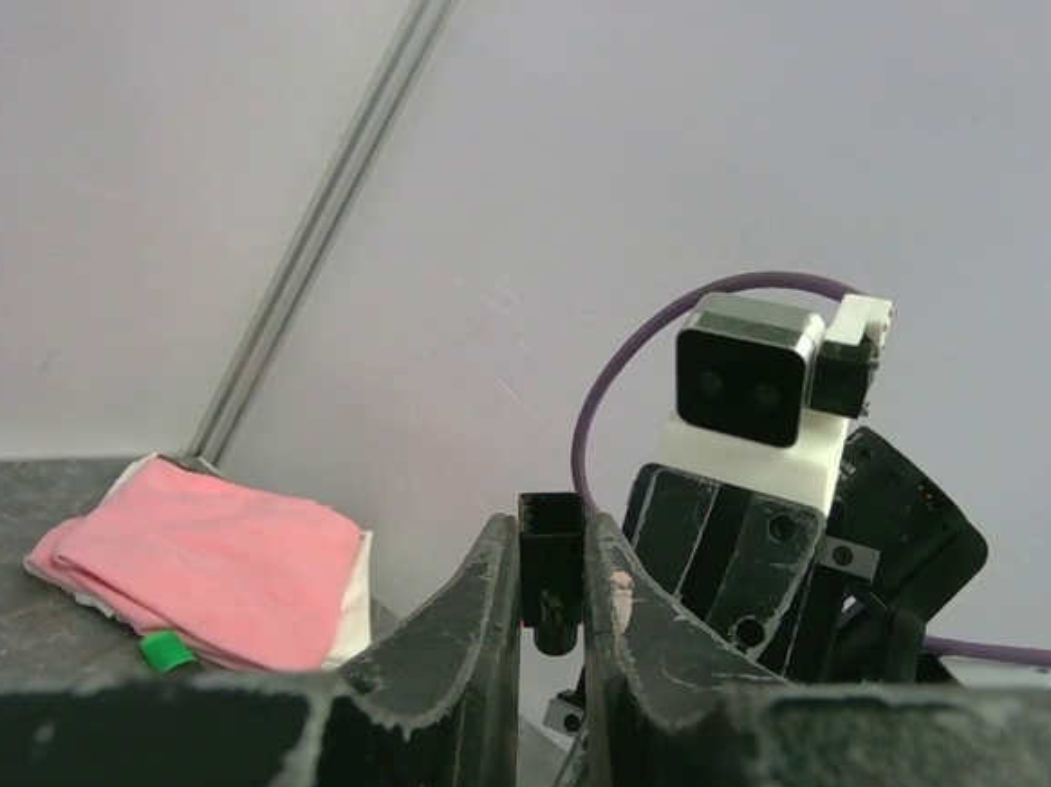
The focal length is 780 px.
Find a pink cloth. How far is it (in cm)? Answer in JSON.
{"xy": [215, 560], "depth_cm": 61.1}
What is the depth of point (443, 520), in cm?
79.3
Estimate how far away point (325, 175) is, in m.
0.813
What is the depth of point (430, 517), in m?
0.797
